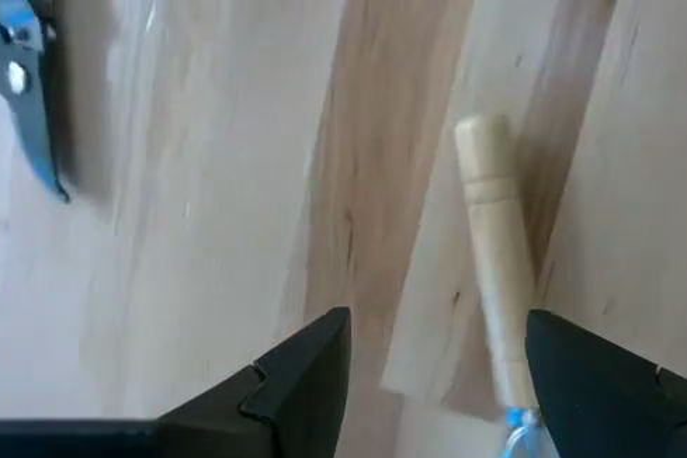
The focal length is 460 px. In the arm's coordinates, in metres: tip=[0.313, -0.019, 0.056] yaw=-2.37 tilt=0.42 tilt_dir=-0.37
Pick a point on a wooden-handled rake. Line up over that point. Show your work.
Wooden-handled rake: at (496, 253)
Going straight down, the gripper lands at: (453, 315)
Error right in the image: about 0.015 m
Error up in the image: about 0.021 m
Image right, in the arm's axes = (cos(yaw), sin(yaw)) = (cos(-2.37), sin(-2.37)) = (-0.717, -0.697)
Image up, in the arm's axes = (-sin(yaw), cos(yaw)) = (0.697, -0.717)
Move = error right * image right + error up * image up = 0.015 * (-0.717, -0.697) + 0.021 * (0.697, -0.717) = (0.004, -0.026) m
Target = tip + move = (0.313, -0.019) + (0.004, -0.026) = (0.317, -0.045) m
Distance to move = sqrt(0.004^2 + (-0.026)^2) = 0.026 m
Lined up before the move (within 0.02 m)? 0.026 >= 0.02, so no
